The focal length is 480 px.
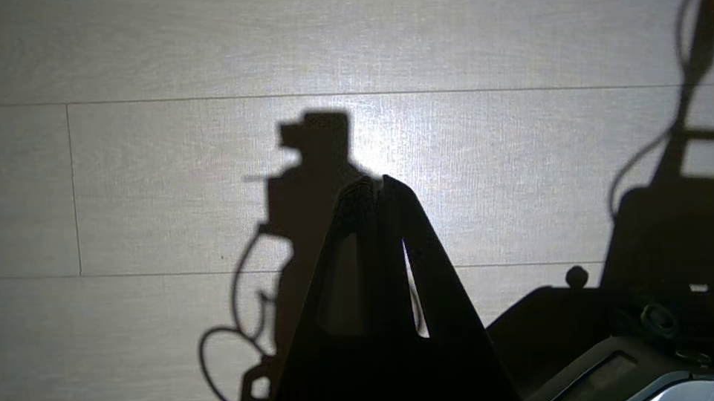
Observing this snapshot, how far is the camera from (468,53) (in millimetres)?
537

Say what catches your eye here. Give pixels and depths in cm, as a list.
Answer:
- small round knob (575,277): 56.8 cm

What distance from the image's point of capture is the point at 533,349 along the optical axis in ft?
1.885

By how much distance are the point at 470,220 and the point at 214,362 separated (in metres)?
0.343

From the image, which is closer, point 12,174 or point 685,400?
point 685,400

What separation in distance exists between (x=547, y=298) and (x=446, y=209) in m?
0.159

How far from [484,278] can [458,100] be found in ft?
0.668

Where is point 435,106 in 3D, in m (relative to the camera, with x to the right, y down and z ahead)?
(0.086, -0.104, 0.542)

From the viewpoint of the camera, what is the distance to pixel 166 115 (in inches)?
20.94

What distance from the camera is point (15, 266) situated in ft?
1.782

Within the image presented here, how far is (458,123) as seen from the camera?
1.788 ft

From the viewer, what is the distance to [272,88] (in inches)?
21.01

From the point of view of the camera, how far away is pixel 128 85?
0.527m

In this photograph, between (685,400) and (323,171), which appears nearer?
(685,400)

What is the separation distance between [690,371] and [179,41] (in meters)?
0.543

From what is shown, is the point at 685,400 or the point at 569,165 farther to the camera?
the point at 569,165

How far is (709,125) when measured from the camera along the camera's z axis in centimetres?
55.6

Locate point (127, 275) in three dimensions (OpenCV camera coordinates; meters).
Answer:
(-0.267, 0.088, 0.548)
